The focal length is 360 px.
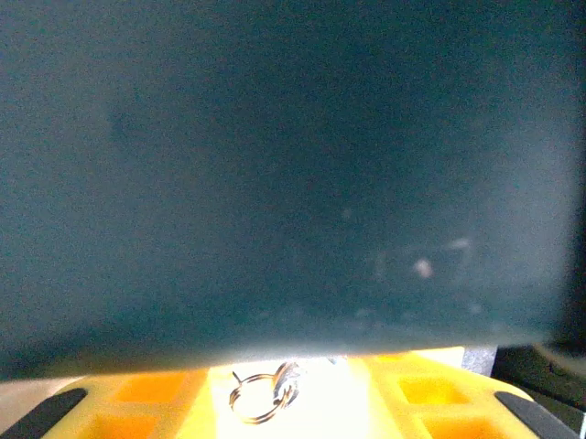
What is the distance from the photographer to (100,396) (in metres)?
0.062

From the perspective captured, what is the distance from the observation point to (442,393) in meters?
0.070

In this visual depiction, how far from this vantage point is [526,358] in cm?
13.8

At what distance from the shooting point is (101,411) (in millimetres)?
58

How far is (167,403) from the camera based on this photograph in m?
0.060

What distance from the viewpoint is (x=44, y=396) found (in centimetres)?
8.3

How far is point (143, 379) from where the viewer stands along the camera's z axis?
71 millimetres

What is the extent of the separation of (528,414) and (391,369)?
0.023 meters

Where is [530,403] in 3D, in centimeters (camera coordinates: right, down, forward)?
(4.1, 3.1, 6.1)

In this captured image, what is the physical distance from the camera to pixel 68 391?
63mm

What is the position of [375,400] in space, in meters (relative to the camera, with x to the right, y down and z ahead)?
(0.016, 0.032, 0.065)

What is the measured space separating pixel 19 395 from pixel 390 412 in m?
0.079

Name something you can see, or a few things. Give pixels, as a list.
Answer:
- thin wire ring (255, 399)
- key (287, 372)
